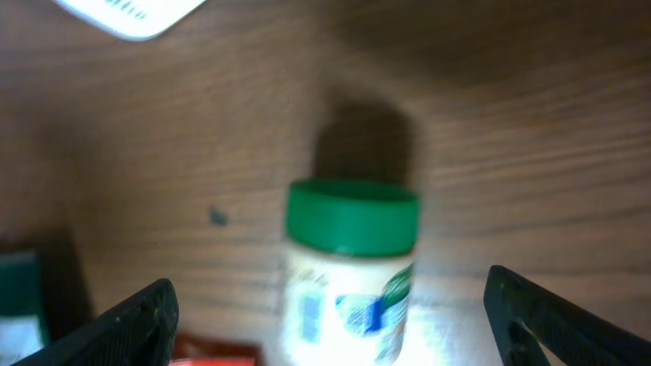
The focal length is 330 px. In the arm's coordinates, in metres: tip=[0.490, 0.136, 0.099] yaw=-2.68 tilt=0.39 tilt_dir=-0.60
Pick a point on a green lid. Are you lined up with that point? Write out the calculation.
Green lid: at (351, 217)
Spot straight below the gripper: (342, 258)
Error right in the picture ≈ 0.003 m
Error up in the picture ≈ 0.017 m
Picture right, in the arm's axes = (cos(yaw), sin(yaw)) = (cos(-2.68), sin(-2.68)) = (-0.895, -0.445)
Picture up, in the arm's axes = (-sin(yaw), cos(yaw)) = (0.445, -0.895)
Move = error right × picture right + error up × picture up = 0.003 × (-0.895, -0.445) + 0.017 × (0.445, -0.895) = (0.005, -0.017) m
Target = tip + move = (0.490, 0.136) + (0.005, -0.017) = (0.495, 0.119) m
Length of the move = √(0.005² + (-0.017)²) = 0.018 m
Lined up (within 0.02 m)? 0.018 < 0.02, so yes
